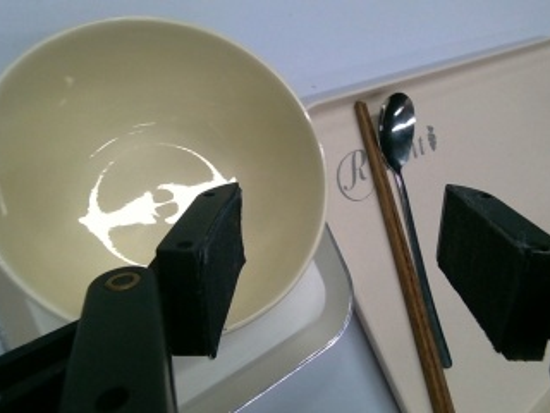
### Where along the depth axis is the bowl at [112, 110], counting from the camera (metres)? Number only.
0.172

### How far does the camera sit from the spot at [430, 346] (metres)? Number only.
0.228

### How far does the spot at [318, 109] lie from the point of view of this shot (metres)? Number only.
0.236

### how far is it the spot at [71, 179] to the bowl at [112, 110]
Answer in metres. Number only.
0.035

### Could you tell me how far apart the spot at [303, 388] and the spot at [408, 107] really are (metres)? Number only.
0.187

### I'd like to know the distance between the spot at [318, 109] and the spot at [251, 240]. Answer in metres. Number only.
0.101

